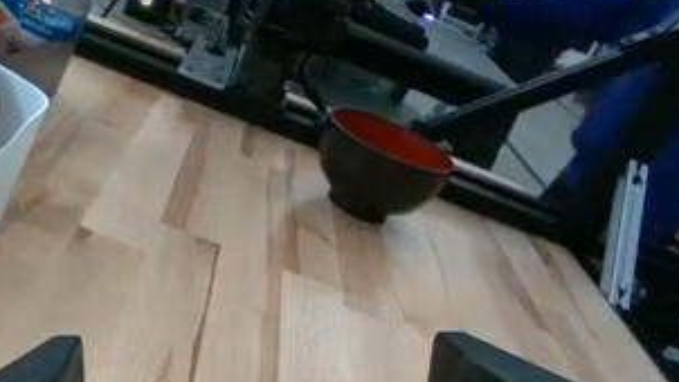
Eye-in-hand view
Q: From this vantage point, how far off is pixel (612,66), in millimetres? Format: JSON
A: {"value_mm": 751}
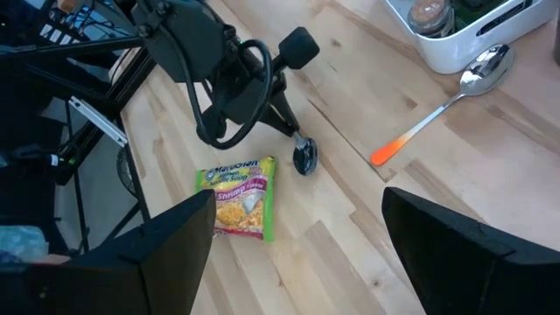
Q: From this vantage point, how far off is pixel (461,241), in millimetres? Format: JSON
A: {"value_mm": 73}
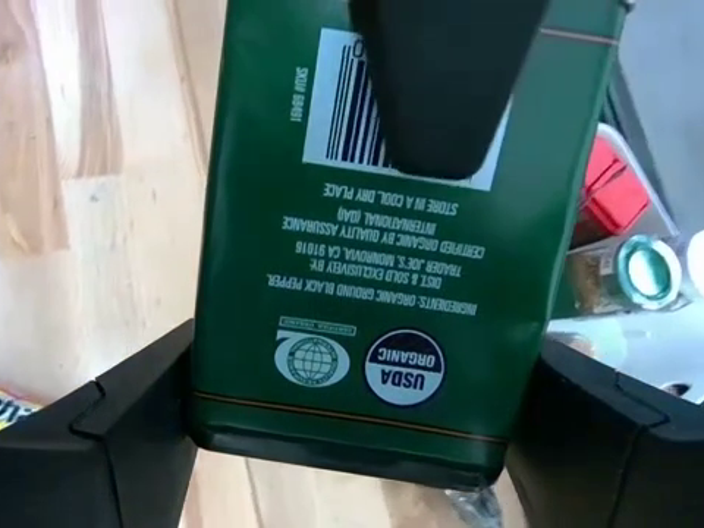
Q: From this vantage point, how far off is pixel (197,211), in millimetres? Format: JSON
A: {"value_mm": 332}
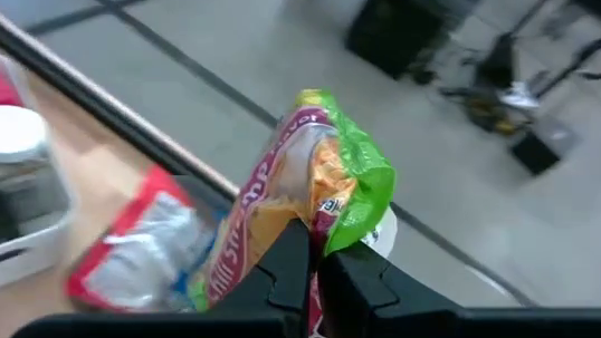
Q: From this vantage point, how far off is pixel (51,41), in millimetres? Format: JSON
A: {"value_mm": 1553}
